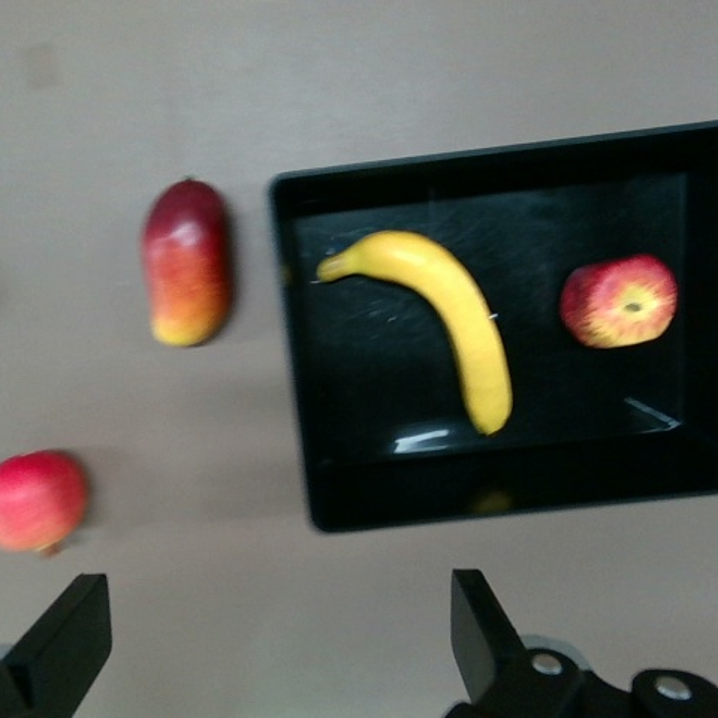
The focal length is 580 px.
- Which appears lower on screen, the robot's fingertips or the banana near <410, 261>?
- The robot's fingertips
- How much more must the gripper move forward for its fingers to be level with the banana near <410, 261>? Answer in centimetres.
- Approximately 27.1 centimetres
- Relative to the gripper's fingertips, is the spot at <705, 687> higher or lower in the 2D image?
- Lower
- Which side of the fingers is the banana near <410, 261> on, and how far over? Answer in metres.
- Right: 0.076 metres
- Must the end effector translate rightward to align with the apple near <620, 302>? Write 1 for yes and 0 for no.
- 1
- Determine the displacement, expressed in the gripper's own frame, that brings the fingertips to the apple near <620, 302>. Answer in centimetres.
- Right: 21.9 centimetres, then up: 8.5 centimetres, then forward: 24.8 centimetres
